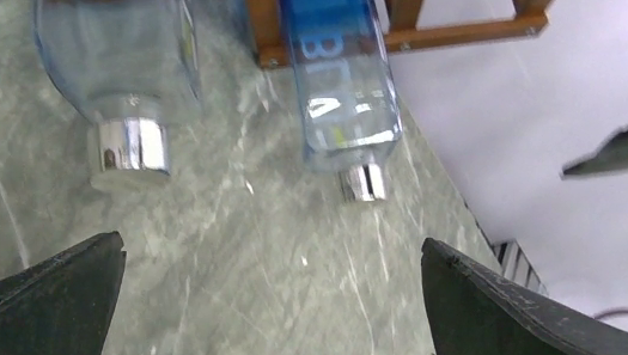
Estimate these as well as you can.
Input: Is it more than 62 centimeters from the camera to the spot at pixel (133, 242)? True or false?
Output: False.
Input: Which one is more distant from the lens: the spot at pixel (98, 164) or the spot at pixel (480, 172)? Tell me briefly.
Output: That would be the spot at pixel (480, 172).
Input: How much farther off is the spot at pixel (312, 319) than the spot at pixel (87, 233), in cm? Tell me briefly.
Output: It's 9.8 centimeters deeper.
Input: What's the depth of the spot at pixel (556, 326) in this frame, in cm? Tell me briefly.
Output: Approximately 8.6 centimeters.
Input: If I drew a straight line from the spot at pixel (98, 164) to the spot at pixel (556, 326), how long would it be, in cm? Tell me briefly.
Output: It comes to 17.2 centimeters.
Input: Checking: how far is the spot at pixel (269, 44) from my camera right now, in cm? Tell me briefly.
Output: 39.0 centimeters from the camera.
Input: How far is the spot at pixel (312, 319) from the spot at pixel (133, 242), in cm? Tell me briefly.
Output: I get 14.3 centimeters.
